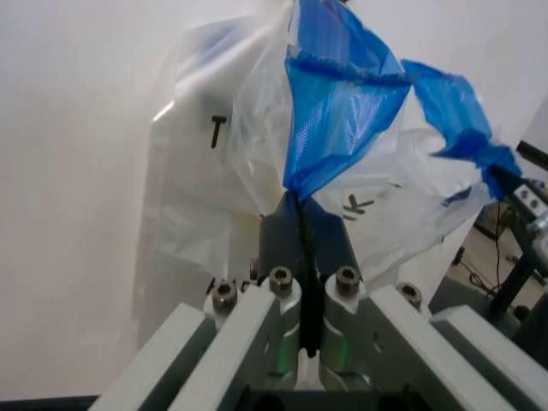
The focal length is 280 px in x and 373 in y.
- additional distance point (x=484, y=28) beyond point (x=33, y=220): 99 mm.
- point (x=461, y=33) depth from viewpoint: 400 mm.
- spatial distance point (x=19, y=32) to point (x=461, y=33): 529 mm.
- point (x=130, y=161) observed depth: 321 mm.
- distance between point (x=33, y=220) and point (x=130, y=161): 118 mm.
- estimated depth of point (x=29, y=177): 293 mm.
